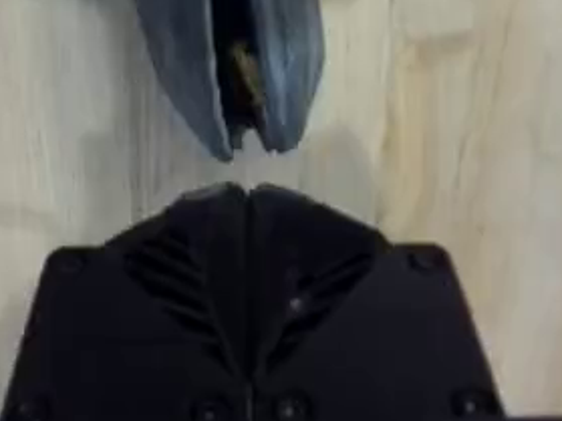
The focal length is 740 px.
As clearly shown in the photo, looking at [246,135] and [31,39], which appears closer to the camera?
[31,39]

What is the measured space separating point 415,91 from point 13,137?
213mm

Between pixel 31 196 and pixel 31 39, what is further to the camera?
pixel 31 196

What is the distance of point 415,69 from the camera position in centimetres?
39.3

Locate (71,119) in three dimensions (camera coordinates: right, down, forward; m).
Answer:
(-0.107, -0.046, 0.368)

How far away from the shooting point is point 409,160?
1.357 feet

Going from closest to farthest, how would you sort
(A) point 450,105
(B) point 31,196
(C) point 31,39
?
(C) point 31,39 < (B) point 31,196 < (A) point 450,105

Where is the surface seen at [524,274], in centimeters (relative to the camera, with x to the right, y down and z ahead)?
(14.7, 3.8, 45.9)

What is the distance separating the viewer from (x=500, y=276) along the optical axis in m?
0.456

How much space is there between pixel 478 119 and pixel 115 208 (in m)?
0.205

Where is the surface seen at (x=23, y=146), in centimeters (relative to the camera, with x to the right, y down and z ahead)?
(-13.1, -3.3, 36.8)

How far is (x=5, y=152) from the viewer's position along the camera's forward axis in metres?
0.367

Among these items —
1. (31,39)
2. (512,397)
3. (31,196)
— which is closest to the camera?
(31,39)

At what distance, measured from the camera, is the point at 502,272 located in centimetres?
45.6

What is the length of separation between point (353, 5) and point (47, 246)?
20.6 cm

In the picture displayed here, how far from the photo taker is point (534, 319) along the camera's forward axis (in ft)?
1.553

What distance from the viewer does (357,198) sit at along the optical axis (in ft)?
1.367

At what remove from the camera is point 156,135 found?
14.94 inches

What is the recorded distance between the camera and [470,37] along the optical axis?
392mm

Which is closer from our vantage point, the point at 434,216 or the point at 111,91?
the point at 111,91

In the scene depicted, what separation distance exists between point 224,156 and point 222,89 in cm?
3.5

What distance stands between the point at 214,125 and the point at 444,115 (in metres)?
0.159

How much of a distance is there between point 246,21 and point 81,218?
154 mm
